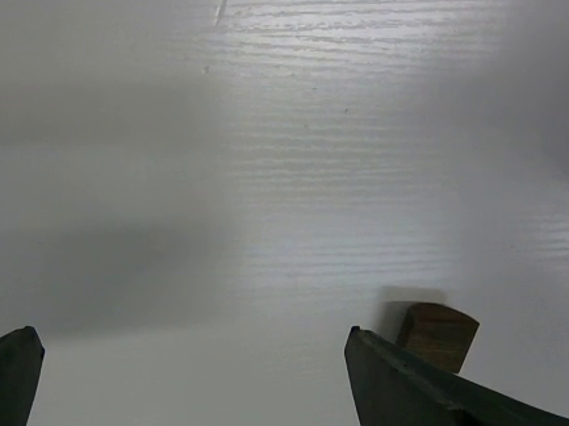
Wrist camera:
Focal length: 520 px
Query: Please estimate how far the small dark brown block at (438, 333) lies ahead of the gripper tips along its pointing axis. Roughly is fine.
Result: 5 centimeters more.
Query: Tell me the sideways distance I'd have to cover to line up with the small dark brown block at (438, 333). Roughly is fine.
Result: Roughly 11 centimeters to the right for the small dark brown block at (438, 333).
